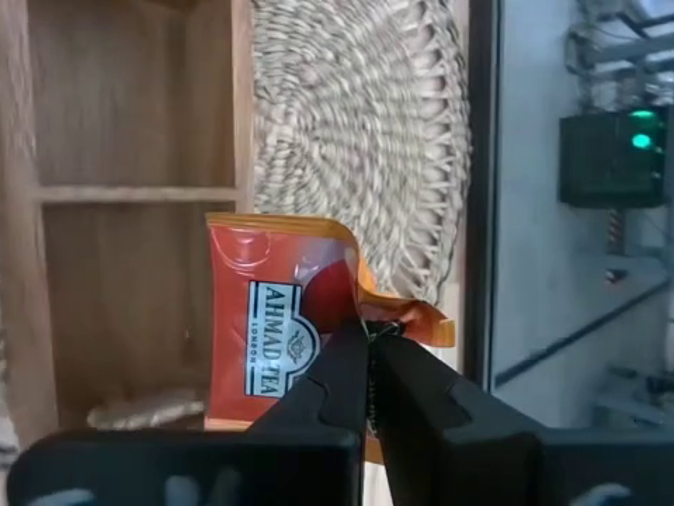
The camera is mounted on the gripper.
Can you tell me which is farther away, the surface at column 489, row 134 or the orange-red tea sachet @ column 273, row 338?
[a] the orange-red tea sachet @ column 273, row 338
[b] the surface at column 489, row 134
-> b
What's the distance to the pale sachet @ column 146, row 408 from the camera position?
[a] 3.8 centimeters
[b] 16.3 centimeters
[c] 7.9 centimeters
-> b
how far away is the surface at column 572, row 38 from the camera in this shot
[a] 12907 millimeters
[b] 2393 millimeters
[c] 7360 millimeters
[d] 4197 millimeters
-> b
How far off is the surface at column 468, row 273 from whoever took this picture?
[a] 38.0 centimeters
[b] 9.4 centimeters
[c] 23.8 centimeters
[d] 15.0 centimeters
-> a
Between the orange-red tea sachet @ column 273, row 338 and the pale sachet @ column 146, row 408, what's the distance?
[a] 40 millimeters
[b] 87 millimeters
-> b
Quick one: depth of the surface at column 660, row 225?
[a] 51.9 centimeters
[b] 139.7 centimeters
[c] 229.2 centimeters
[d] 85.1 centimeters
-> c
